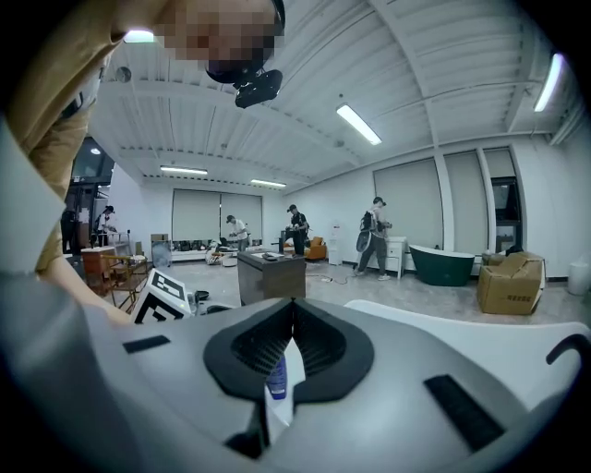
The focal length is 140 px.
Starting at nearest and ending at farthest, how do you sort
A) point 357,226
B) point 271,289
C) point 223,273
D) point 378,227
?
point 271,289
point 378,227
point 223,273
point 357,226

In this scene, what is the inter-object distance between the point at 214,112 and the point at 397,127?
3081mm

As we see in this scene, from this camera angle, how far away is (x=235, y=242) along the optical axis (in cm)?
504.1

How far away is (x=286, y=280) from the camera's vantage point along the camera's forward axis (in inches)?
48.12

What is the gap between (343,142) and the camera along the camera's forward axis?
6.890ft

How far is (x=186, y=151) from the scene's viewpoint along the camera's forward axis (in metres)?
2.434

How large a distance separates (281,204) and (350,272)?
409.7 cm

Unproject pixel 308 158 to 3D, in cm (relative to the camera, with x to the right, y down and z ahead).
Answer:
(31.3, -185.7, 330.9)

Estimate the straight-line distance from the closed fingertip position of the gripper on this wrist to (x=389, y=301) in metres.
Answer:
2.143

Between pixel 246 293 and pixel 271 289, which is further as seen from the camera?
pixel 246 293

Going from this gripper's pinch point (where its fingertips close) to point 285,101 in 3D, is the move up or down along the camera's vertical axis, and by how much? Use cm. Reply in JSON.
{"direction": "up", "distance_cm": 190.0}

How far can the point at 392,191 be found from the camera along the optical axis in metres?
2.849

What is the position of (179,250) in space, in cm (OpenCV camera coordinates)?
(-394.9, 65.5, 389.1)

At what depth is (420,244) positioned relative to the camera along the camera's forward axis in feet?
7.924

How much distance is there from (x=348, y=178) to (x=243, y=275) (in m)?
3.648

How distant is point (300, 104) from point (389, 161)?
247.7 centimetres

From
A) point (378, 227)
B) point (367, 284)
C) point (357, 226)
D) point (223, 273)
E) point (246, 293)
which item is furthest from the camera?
point (357, 226)

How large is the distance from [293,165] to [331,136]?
5.094 feet

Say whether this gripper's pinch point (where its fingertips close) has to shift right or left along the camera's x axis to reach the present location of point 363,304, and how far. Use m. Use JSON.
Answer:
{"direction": "right", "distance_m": 0.400}

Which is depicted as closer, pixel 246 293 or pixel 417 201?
pixel 246 293

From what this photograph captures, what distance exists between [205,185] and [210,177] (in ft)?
1.407

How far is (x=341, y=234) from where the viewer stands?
393.4 cm

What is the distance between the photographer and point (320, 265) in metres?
3.739

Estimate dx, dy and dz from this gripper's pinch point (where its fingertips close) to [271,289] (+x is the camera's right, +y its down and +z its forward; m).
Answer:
(-0.209, 0.440, 1.015)

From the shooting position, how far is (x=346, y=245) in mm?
3796

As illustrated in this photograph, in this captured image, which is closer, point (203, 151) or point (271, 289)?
point (271, 289)

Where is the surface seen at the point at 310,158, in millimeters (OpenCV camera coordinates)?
(361, -1859, 3311)
